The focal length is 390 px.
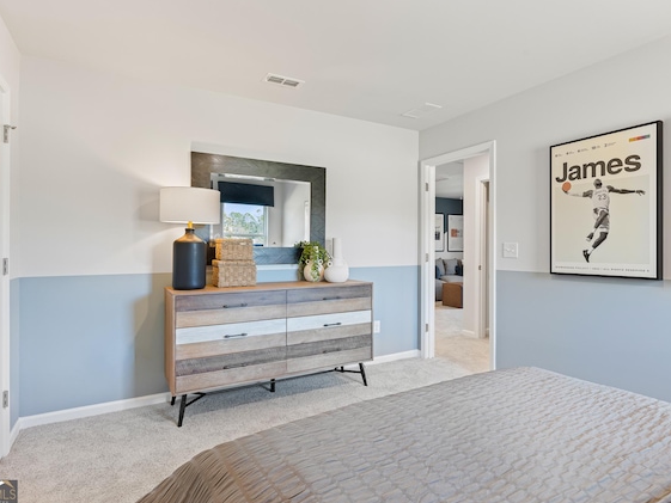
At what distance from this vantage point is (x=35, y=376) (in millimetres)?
2484

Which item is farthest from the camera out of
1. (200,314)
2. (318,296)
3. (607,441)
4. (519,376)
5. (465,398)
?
(318,296)

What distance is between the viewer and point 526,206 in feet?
10.3

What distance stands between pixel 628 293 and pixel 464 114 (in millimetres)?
2030

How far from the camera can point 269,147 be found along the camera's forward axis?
334cm

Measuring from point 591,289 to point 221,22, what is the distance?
9.56 ft

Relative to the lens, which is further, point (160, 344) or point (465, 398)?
point (160, 344)

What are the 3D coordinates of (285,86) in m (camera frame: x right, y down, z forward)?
(-0.39, -1.28, 2.98)

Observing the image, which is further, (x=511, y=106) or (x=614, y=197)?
(x=511, y=106)

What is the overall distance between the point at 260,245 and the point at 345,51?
1.62 metres

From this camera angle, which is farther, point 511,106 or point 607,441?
point 511,106

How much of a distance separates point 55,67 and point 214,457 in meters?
2.80

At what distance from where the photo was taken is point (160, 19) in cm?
209

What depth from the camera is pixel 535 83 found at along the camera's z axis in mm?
2993

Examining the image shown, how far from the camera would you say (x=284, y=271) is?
3.41 meters

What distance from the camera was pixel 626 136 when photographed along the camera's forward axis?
251cm

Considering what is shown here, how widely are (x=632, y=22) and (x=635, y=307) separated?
168 centimetres

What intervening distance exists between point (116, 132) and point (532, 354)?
3.57 m

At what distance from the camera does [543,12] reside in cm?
208

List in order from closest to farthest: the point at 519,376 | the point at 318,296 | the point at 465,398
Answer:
the point at 465,398, the point at 519,376, the point at 318,296

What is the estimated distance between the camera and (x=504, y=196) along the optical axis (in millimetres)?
3297

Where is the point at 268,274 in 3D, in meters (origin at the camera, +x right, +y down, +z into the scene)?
(-0.58, 0.20, 3.33)

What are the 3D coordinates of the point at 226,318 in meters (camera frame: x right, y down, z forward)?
(-0.75, 0.46, 2.64)
